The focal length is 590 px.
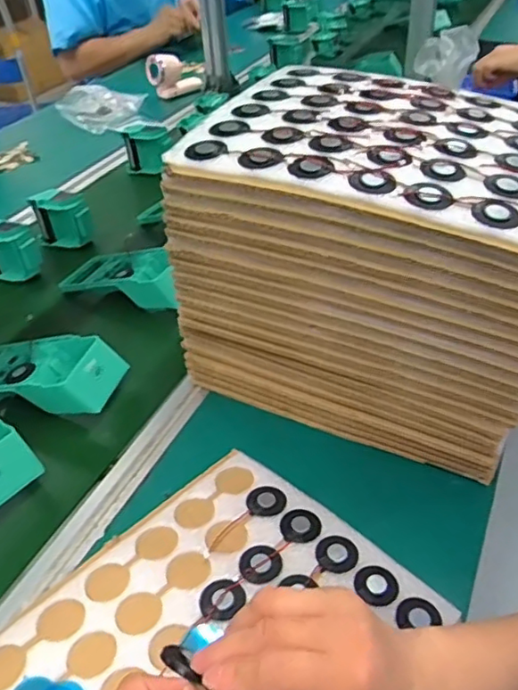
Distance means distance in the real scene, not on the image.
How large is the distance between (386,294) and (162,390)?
0.30 meters

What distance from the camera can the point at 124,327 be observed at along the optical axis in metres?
0.74

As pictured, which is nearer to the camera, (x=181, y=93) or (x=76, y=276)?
(x=76, y=276)

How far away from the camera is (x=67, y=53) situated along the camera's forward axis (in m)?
1.61

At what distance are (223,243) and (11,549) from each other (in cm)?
31.9

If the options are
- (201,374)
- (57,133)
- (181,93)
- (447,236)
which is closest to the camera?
(447,236)

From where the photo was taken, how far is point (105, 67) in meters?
1.65

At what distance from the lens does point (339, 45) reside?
4.994ft

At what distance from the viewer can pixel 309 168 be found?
0.44m

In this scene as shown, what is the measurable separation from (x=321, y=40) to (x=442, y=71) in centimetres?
64.6

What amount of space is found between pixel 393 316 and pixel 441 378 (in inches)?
2.58

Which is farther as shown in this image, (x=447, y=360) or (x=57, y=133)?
(x=57, y=133)

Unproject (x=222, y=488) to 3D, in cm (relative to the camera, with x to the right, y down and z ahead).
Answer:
(-3.2, 12.7, 51.7)

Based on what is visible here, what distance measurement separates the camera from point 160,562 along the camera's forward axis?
0.46 meters

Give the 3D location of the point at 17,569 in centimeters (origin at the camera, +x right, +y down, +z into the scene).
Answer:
(-20.5, 19.1, 49.9)

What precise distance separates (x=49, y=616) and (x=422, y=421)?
0.34 meters

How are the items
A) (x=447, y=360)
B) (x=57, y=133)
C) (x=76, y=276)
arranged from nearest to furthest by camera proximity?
(x=447, y=360)
(x=76, y=276)
(x=57, y=133)

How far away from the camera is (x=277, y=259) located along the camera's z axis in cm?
47.3

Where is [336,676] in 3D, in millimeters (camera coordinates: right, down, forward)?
(35, 152, 257)

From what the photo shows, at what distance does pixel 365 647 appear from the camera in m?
0.27

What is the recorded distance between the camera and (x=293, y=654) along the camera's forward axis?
262 mm

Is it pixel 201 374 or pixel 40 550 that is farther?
pixel 201 374

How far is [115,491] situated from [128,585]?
0.11 meters
